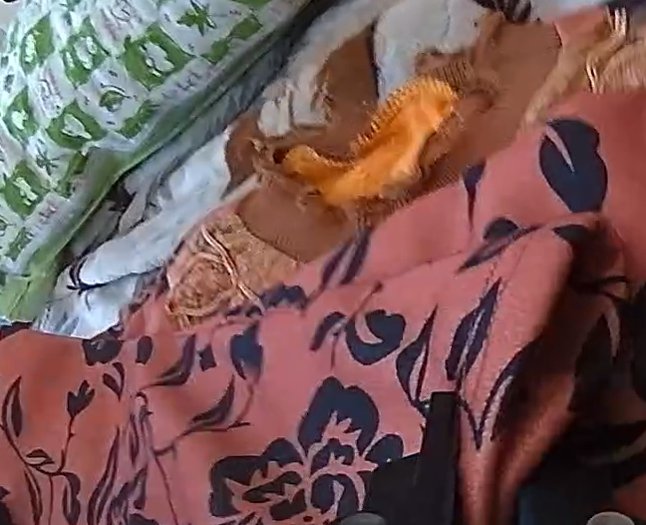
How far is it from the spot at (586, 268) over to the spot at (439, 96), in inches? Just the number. 4.8
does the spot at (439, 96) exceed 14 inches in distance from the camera No
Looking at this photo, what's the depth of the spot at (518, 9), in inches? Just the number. 8.8
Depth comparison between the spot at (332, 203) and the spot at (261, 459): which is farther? spot at (332, 203)
